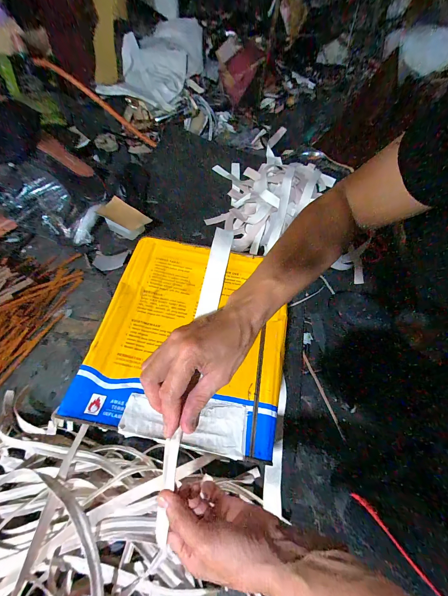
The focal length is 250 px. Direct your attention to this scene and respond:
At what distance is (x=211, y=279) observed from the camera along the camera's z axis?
35.2 centimetres

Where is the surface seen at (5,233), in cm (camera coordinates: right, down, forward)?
(-65.7, -19.4, 74.4)

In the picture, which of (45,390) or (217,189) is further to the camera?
(217,189)

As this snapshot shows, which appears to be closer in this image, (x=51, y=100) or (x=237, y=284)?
(x=237, y=284)

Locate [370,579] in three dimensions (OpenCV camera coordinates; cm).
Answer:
(12.8, 24.5, 21.8)

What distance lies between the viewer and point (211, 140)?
37.82 inches

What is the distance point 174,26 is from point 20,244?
1162 millimetres

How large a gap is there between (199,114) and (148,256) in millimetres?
918

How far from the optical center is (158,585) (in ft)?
1.056

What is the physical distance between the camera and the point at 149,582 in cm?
32.2

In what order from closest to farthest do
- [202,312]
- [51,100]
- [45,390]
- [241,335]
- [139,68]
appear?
[241,335] → [202,312] → [45,390] → [51,100] → [139,68]

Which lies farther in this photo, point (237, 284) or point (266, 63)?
point (266, 63)

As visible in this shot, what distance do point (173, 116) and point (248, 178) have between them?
42.7 cm

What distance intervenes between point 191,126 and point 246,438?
109.7 cm

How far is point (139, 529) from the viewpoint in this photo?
0.324m

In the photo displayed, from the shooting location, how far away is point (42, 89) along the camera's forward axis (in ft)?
2.562

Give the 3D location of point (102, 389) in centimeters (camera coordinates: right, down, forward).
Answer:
(-13.3, 10.0, 27.2)

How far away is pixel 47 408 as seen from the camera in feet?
1.539

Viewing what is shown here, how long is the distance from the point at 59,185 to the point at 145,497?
78.0cm

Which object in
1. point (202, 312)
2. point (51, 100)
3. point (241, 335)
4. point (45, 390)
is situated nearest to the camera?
point (241, 335)

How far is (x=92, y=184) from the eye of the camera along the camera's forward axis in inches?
31.49

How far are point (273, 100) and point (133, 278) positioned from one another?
3.658 ft

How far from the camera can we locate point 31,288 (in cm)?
63.1
